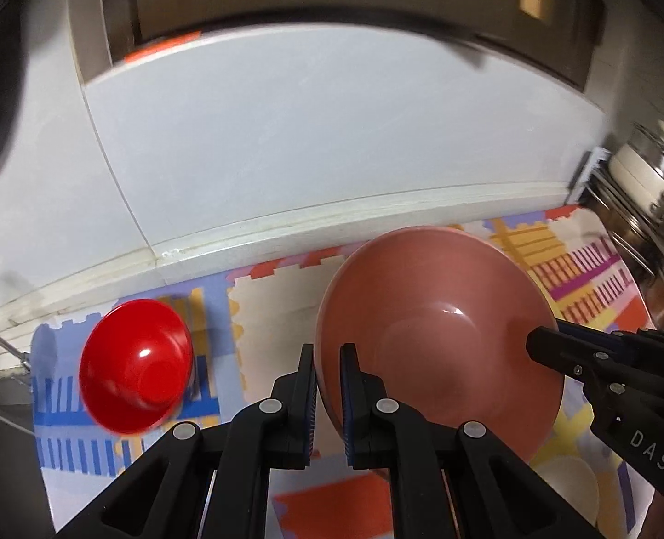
Q: Which is nearer in depth, the spot at (417,179) or the spot at (116,398)?
A: the spot at (116,398)
Q: I want to know how far the spot at (566,311) is from the camera. Use centimetres.
A: approx. 27.7 cm
Q: What's the additional depth of the spot at (437,331) compared with the spot at (519,327)? Use centimetres.
A: approx. 2.4 cm
Q: Which one is closer up, the spot at (527,293) or the spot at (159,317)?
A: the spot at (527,293)
